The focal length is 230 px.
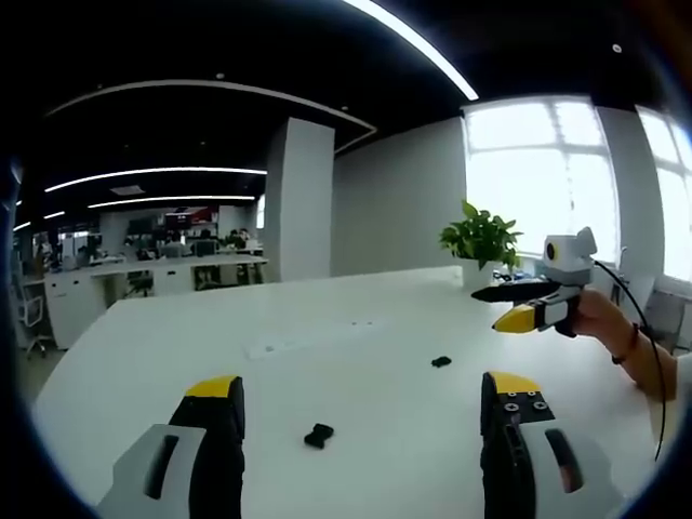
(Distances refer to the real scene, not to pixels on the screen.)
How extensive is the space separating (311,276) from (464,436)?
2748 mm

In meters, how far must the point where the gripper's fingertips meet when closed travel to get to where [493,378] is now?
0.078

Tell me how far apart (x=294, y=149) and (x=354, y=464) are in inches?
121.82

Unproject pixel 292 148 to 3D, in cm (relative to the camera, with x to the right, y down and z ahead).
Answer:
(-81.5, -156.8, 256.6)

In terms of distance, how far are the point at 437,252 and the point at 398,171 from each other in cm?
122.3

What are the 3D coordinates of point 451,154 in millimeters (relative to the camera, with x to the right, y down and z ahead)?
(1102, -1338, 2218)

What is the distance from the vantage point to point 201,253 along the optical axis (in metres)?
2.540

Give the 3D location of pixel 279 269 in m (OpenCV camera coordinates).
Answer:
(-0.894, -0.007, 2.579)

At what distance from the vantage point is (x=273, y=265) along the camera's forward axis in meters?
2.714

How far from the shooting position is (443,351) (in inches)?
13.94

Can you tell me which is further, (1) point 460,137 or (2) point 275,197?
(2) point 275,197

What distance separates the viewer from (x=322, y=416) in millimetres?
207

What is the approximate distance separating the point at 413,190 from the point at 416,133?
0.815 meters

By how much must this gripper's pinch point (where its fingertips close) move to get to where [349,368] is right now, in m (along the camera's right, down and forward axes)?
(-0.006, 0.092, 0.186)

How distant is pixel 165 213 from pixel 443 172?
572.9cm

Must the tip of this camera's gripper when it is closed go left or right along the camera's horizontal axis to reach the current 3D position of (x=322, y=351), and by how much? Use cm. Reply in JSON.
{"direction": "left", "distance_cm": 5.2}

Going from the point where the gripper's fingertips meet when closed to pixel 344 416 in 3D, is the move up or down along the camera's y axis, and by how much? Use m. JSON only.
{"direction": "down", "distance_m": 0.107}

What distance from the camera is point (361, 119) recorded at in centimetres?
270.8

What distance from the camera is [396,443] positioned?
16.8cm

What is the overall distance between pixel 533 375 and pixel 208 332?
0.593m

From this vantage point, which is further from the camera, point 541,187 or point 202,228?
point 202,228

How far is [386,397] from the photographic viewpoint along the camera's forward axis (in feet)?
0.799

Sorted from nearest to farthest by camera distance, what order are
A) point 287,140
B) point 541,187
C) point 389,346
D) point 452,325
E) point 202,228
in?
point 389,346, point 452,325, point 541,187, point 287,140, point 202,228

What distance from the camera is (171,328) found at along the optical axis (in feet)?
1.224

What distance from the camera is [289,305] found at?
23.89 inches

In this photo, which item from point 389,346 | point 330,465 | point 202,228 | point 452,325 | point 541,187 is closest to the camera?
point 330,465

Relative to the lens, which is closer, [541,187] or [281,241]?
[541,187]
